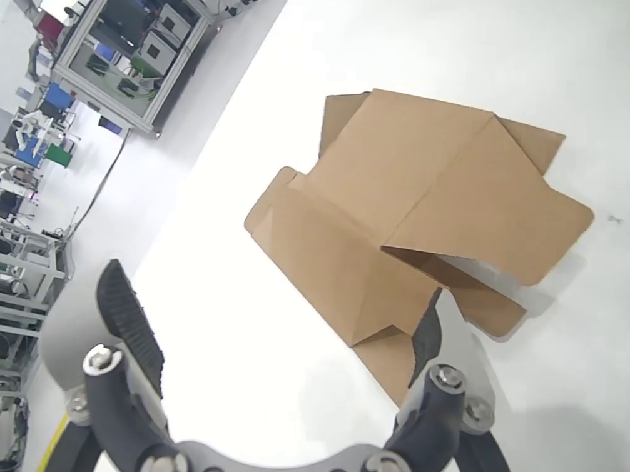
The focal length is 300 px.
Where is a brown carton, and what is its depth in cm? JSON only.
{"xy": [412, 180], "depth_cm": 14.3}
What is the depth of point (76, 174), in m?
4.890
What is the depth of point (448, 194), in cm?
13.0
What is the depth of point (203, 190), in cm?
42.6
